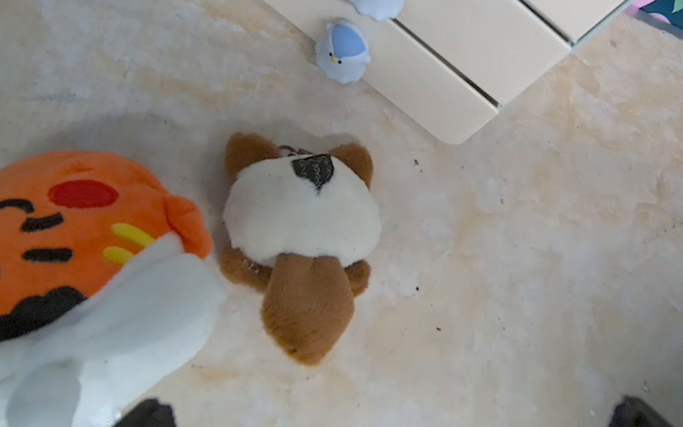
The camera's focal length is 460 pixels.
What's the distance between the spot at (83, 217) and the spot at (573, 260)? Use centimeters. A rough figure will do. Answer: roughly 27 centimeters
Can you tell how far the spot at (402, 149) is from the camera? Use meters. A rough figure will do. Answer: roughly 0.28 meters
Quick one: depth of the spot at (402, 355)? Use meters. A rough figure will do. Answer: roughly 0.25 meters
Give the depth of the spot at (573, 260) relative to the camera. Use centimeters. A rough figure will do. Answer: roughly 29 centimeters
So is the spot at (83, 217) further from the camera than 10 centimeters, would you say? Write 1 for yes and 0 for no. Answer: 1
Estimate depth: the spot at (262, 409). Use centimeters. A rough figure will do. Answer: roughly 23 centimeters
